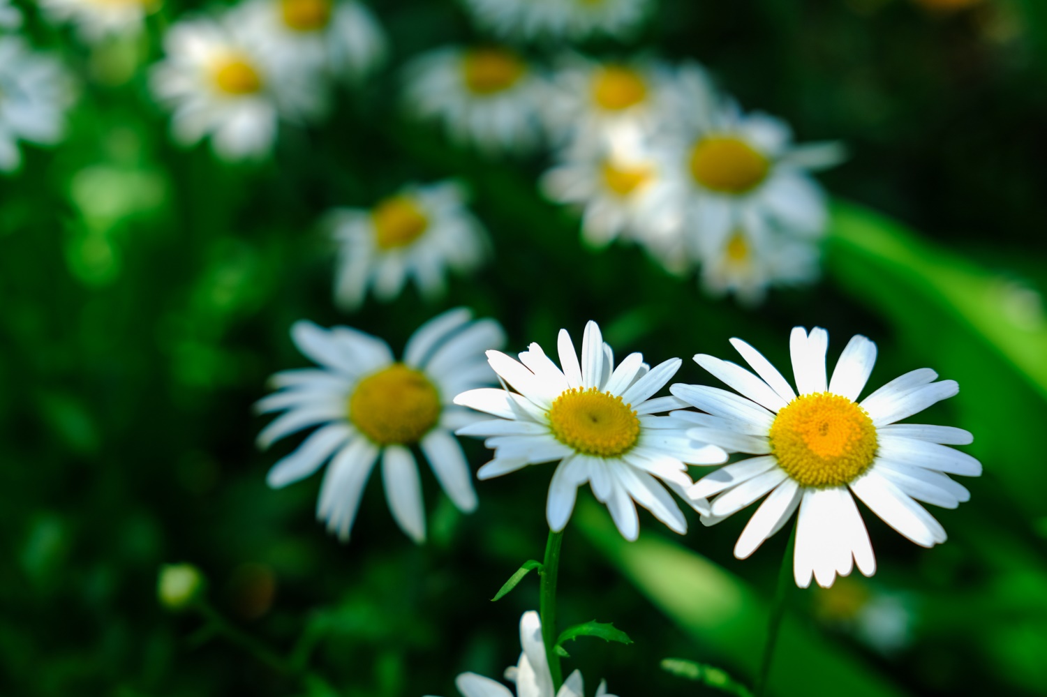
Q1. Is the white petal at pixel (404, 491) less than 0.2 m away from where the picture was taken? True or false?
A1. false

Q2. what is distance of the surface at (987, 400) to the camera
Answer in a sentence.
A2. Looking through the camera, the surface at (987, 400) is about 38.7 cm away.

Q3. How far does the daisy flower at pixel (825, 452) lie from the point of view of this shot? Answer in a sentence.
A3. Looking through the camera, the daisy flower at pixel (825, 452) is about 22.3 cm away.

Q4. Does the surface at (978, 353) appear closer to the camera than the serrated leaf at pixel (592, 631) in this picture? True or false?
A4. false

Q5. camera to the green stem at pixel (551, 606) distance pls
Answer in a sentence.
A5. From the viewpoint of this photo, the green stem at pixel (551, 606) is 21.6 cm away.

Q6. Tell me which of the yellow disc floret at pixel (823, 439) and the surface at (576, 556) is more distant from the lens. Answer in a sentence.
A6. Of the pair the yellow disc floret at pixel (823, 439) and the surface at (576, 556), the one farther out is the surface at (576, 556).

